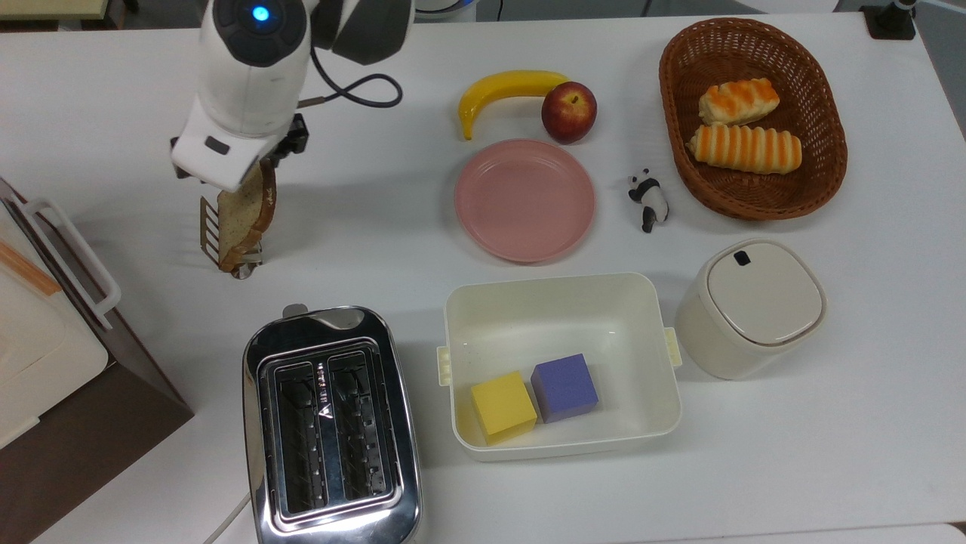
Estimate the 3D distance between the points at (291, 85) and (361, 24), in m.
0.091
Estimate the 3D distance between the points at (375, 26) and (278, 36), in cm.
11.0
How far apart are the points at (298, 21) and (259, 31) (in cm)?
3.1
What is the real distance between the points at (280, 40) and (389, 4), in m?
0.122
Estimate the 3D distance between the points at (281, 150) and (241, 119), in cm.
19.4
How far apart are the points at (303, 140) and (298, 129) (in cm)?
2.3
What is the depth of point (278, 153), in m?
0.781
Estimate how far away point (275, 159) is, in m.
0.818
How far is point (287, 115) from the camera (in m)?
0.623
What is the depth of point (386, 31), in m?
0.600
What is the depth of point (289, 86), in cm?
55.2
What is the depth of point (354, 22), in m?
0.592
